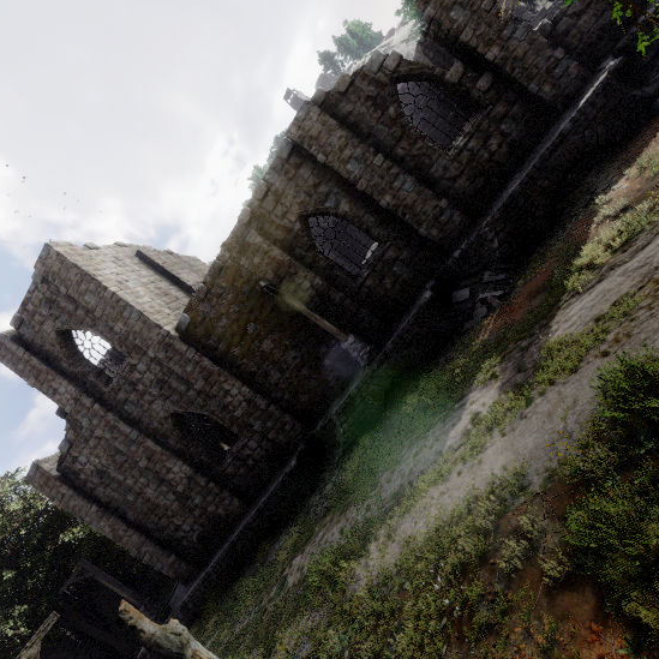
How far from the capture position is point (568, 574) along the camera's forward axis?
4731 mm

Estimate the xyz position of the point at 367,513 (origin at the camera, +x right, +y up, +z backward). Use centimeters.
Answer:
(90, -440, -936)

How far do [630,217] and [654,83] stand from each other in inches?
214

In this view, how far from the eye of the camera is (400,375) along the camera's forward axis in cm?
1442

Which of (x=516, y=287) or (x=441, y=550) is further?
(x=516, y=287)

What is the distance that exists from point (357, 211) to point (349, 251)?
1447 centimetres

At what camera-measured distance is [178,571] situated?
1828 centimetres

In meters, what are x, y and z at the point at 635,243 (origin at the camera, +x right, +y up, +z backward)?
(5.82, 1.66, -7.52)

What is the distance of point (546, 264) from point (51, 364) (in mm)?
19010

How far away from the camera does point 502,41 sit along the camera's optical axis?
11892 millimetres

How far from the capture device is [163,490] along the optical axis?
17.4m

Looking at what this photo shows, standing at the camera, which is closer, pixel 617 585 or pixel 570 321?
pixel 617 585

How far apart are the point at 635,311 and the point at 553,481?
3.10 meters

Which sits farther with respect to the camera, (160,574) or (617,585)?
(160,574)

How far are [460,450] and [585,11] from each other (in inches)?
539

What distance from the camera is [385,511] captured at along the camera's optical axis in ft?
29.7

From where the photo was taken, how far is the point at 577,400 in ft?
20.2

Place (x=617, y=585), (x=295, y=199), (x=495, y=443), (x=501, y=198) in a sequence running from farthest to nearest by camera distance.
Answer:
(x=295, y=199) > (x=501, y=198) > (x=495, y=443) > (x=617, y=585)

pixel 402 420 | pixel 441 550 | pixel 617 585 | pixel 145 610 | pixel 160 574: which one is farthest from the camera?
pixel 160 574

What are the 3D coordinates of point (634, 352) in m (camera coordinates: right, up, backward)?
(4.49, -0.33, -5.85)

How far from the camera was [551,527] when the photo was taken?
5.31 metres

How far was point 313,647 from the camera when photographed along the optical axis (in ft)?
26.3

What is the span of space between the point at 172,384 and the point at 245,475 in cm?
511
